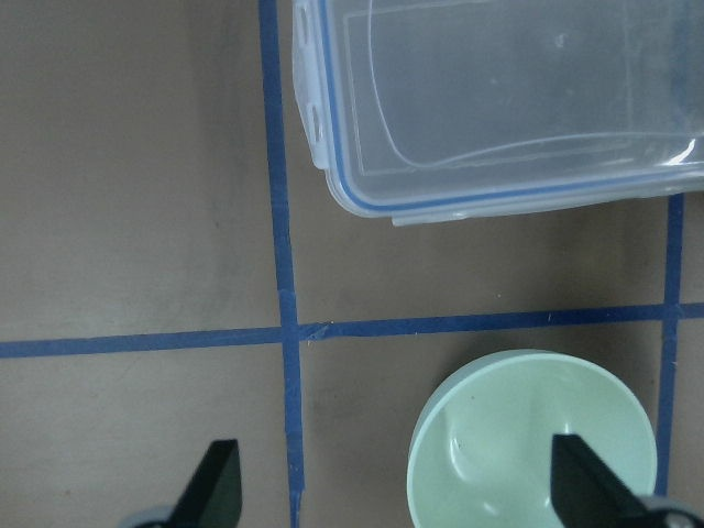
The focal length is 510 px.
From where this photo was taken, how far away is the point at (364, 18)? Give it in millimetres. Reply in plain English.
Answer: Measured from the camera, the point at (364, 18) is 222 mm away.
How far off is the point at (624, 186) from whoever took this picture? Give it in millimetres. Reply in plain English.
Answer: The distance between the lens and the point at (624, 186) is 230 mm.
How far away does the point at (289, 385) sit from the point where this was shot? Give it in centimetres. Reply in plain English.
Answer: The point at (289, 385) is at a depth of 31.2 cm.
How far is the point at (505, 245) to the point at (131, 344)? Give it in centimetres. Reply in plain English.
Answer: distance from the point at (505, 245) to the point at (131, 344) is roughly 23.0 cm
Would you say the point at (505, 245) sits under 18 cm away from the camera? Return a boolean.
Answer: False
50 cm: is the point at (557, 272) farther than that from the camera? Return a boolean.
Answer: False
